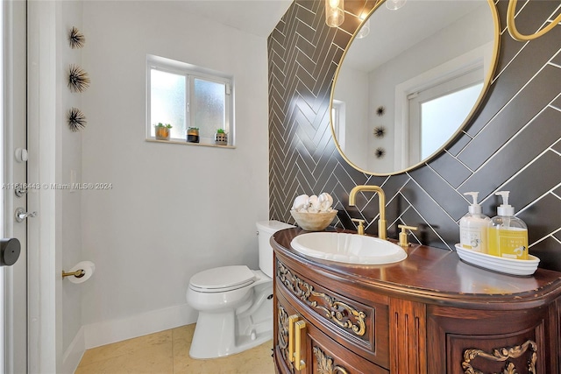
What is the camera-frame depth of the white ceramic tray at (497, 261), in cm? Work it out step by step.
Opposite edges: (457, 254), (538, 267)
Actual size across the line of sight ≈ 20.6 cm
Apparent size = √((538 - 457)² + (267 - 254)²) = 82 px
Focal length ≈ 230 px
Distance from the camera = focal length · actual size / apparent size = 230 · 20.6 / 82 = 57.8 cm
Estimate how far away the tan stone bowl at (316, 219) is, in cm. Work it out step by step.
Opposite edges: (290, 212), (337, 211)
Actual size across the line of sight ≈ 23.8 cm
Apparent size = √((337 - 290)² + (212 - 211)²) = 47 px
Distance from the camera = focal length · actual size / apparent size = 230 · 23.8 / 47 = 116.5 cm
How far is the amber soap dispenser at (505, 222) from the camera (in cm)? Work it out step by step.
Opposite edges: (508, 190), (508, 258)
Actual size across the line of sight ≈ 17.9 cm
Apparent size = 258 - 190 = 68 px
Distance from the camera = focal length · actual size / apparent size = 230 · 17.9 / 68 = 60.5 cm
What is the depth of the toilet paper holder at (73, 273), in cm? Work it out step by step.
Opposite edges: (61, 275), (85, 273)
Actual size across the line of sight ≈ 13.1 cm
Apparent size = √((85 - 61)² + (275 - 273)²) = 24 px
Distance from the camera = focal length · actual size / apparent size = 230 · 13.1 / 24 = 125.5 cm
